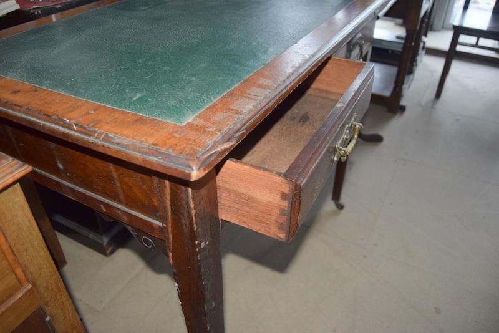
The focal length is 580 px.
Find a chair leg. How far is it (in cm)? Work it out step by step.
Location: (448, 63)
Endpoints: (437, 98), (457, 31)
Span in pixels = sqrt((457 - 437)^2 + (98 - 31)^2) = 70 px
True span: about 38.0 cm
Depth = focal length * true span / span in pixels = 580 * 38.0 / 70 = 314.9 cm
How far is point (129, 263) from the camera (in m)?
2.17
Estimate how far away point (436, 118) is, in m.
3.07
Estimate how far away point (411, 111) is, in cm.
315.9
